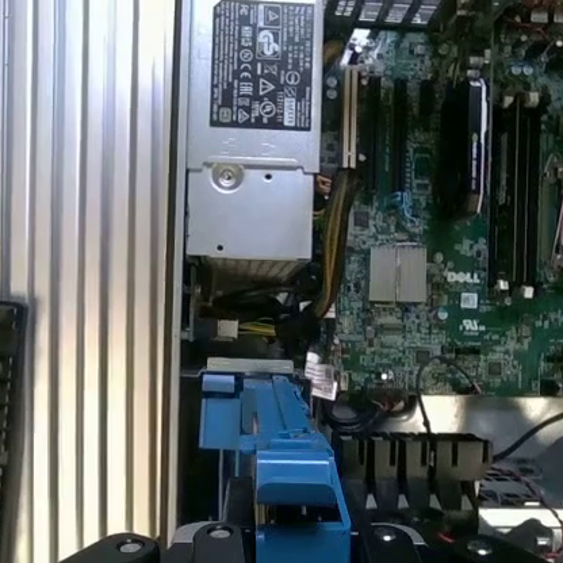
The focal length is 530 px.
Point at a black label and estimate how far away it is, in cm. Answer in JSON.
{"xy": [264, 39], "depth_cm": 26.3}
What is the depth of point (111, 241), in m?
0.43
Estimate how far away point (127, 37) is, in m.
0.43
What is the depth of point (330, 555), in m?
0.11
